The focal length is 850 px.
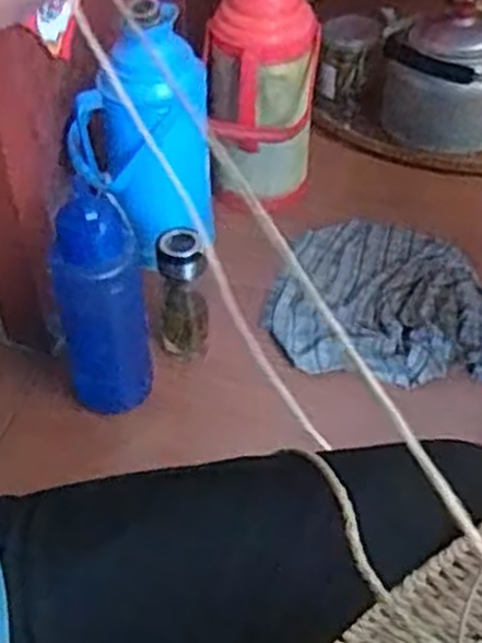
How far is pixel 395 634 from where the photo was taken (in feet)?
1.519

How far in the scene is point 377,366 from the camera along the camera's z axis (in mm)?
1149

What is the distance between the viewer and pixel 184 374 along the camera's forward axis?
45.18 inches

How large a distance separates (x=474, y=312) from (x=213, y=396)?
38.6cm

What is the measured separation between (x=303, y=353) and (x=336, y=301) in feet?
0.376

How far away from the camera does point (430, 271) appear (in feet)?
4.151

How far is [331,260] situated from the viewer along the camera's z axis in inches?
50.82

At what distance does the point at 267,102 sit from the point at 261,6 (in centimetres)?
12.6

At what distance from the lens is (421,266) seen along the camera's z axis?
1274 mm

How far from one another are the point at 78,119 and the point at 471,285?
0.594 m

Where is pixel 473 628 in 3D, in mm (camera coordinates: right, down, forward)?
(127, 168, 464)

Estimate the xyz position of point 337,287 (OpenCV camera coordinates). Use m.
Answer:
(0.138, -0.048, 1.254)

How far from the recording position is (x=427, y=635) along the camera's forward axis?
46.5cm

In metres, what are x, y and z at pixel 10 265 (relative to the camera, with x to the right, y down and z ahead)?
(-0.298, -0.072, 1.084)

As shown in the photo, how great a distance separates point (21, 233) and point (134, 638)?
0.690 m

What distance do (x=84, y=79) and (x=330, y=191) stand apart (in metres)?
0.460

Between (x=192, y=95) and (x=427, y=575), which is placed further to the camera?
(x=192, y=95)

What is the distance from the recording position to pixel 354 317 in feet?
3.974

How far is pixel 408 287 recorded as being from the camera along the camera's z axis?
4.098 ft
